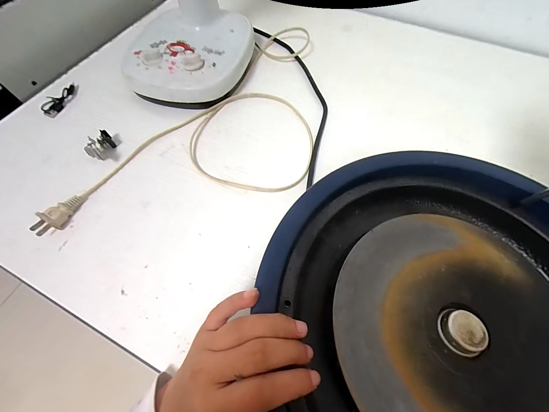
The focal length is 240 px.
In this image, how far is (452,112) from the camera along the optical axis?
1.251ft

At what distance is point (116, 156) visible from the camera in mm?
333

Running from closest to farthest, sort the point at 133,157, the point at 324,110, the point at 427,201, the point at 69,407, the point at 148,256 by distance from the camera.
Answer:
the point at 427,201
the point at 148,256
the point at 133,157
the point at 324,110
the point at 69,407

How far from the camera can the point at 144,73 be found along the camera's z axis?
0.35 metres

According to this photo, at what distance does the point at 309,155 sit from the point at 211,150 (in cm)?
13.9

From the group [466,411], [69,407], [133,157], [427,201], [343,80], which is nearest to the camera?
[466,411]

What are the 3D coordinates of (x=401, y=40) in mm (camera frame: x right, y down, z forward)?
(243, -318, 461)

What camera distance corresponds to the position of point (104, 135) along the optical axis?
0.33 metres

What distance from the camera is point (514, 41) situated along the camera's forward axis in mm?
450

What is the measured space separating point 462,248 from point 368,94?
30.0 cm

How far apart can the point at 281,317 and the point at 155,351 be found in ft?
0.50

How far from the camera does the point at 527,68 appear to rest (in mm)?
425

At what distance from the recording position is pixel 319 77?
406 millimetres

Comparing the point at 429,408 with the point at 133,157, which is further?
the point at 133,157

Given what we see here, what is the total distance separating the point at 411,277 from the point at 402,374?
0.07m

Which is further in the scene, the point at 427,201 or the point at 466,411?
the point at 427,201

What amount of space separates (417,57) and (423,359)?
1.613 feet

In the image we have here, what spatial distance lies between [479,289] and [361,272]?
0.09 m

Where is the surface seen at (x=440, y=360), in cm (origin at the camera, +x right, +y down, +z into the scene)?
(11.4, 10.6, 16.5)

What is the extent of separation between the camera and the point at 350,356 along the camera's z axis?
16.7 cm

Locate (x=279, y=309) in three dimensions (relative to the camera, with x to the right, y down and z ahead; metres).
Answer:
(0.004, 0.076, 0.177)

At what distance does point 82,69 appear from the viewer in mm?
402

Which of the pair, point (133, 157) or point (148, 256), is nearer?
point (148, 256)
